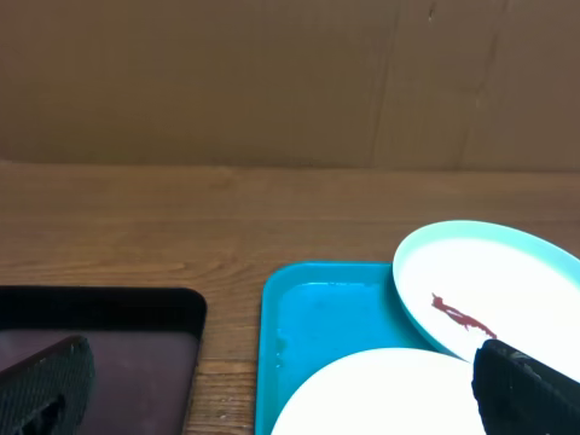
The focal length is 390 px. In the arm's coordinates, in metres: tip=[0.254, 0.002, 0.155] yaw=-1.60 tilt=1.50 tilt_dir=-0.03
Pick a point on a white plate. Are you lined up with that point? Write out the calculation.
White plate: pixel (381, 393)
Spot straight below the gripper: below the picture
Gap right in the picture: about 0.075 m
Gap up in the picture: about 0.105 m
Picture right, in the arm's axes = (cos(yaw), sin(yaw)) = (cos(-1.60), sin(-1.60)) = (-0.029, -1.000)
Picture up, in the arm's axes = (-sin(yaw), cos(yaw)) = (1.000, -0.029)
Move = gap right * picture right + gap up * picture up = 0.075 * (-0.029, -1.000) + 0.105 * (1.000, -0.029) = (0.103, -0.078) m
New position = tip + move = (0.254, 0.002) + (0.103, -0.078) = (0.357, -0.076) m
Length of the move = sqrt(0.103^2 + (-0.078)^2) = 0.129 m
Lined up (within 0.02 m)? 0.129 >= 0.02, so no
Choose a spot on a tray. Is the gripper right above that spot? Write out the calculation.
Tray: pixel (318, 320)
Spot straight below the gripper: below the picture
Gap right in the picture: about 0.037 m
Gap up in the picture: about 0.177 m
Picture right, in the arm's axes = (cos(yaw), sin(yaw)) = (cos(-1.60), sin(-1.60)) = (-0.029, -1.000)
Picture up, in the arm's axes = (-sin(yaw), cos(yaw)) = (1.000, -0.029)
Move = gap right * picture right + gap up * picture up = 0.037 * (-0.029, -1.000) + 0.177 * (1.000, -0.029) = (0.176, -0.042) m
New position = tip + move = (0.254, 0.002) + (0.176, -0.042) = (0.430, -0.040) m
Length of the move = sqrt(0.176^2 + (-0.042)^2) = 0.181 m
Lined up (within 0.02 m)? 0.181 >= 0.02, so no
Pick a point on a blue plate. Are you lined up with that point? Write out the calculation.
Blue plate: pixel (525, 296)
Spot straight below the gripper: below the picture
Gap right in the picture: about 0.227 m
Gap up in the picture: about 0.206 m
Picture right, in the arm's axes = (cos(yaw), sin(yaw)) = (cos(-1.60), sin(-1.60)) = (-0.029, -1.000)
Picture up, in the arm's axes = (-sin(yaw), cos(yaw)) = (1.000, -0.029)
Move = gap right * picture right + gap up * picture up = 0.227 * (-0.029, -1.000) + 0.206 * (1.000, -0.029) = (0.199, -0.233) m
New position = tip + move = (0.254, 0.002) + (0.199, -0.233) = (0.453, -0.231) m
Length of the move = sqrt(0.199^2 + (-0.233)^2) = 0.306 m
Lined up (within 0.02 m)? 0.306 >= 0.02, so no
